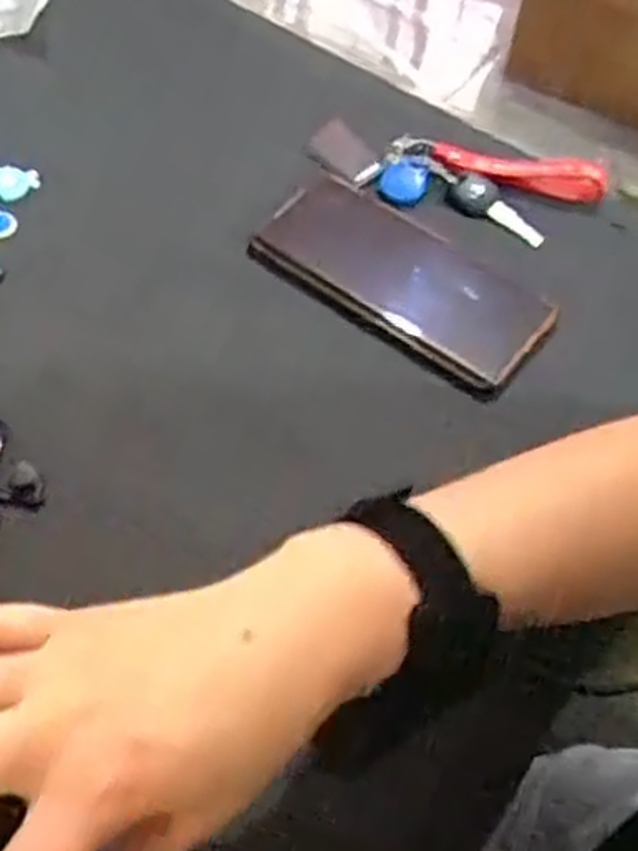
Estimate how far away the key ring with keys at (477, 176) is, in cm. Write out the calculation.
Edge pixels: (307, 152), (605, 198)
Physical span ≈ 17.7 cm
Apparent span = √((605 − 307)² + (198 − 152)²) = 302 px
Focal length ≈ 1030 px
Depth = focal length × physical span ÷ apparent span = 1030 × 17.7 ÷ 302 = 60.4 cm
